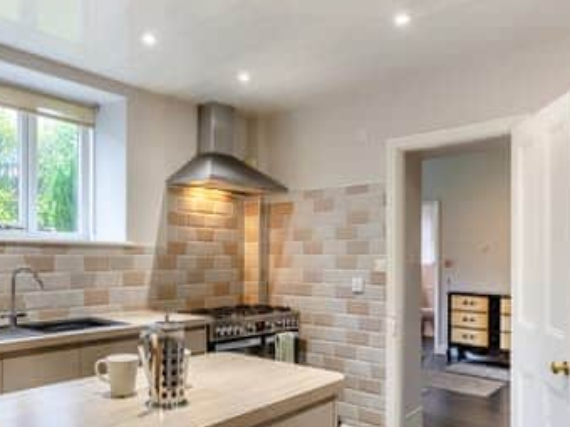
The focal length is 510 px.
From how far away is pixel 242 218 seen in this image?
4.20m

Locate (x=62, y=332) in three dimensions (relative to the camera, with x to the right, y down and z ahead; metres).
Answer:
(-1.10, 0.59, 2.38)

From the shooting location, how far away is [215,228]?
3930 millimetres

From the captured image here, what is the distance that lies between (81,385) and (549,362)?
214cm

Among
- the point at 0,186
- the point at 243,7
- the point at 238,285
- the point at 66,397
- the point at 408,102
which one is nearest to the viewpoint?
the point at 66,397

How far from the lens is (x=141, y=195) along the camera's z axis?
3.40 meters

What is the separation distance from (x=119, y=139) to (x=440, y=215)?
194 inches

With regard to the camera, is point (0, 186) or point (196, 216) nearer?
point (0, 186)

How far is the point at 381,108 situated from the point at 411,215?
2.47 ft

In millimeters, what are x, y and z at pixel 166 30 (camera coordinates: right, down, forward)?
(-605, -913, 2596)

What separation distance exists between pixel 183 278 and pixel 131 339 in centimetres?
109

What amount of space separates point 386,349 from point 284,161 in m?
1.61

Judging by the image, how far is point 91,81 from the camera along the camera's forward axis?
311 cm

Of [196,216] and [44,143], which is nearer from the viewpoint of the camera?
[44,143]

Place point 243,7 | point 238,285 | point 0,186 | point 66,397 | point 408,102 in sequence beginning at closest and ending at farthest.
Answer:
point 66,397, point 243,7, point 0,186, point 408,102, point 238,285

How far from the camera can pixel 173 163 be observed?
365 centimetres

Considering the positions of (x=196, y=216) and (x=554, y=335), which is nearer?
(x=554, y=335)

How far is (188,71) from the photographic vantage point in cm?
316

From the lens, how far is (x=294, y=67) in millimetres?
3203

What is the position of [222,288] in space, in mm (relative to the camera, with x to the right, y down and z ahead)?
(-503, 595, 3941)

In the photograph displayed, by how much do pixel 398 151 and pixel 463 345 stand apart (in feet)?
12.1

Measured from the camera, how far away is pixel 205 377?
1.47 m

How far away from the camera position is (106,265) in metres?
3.14
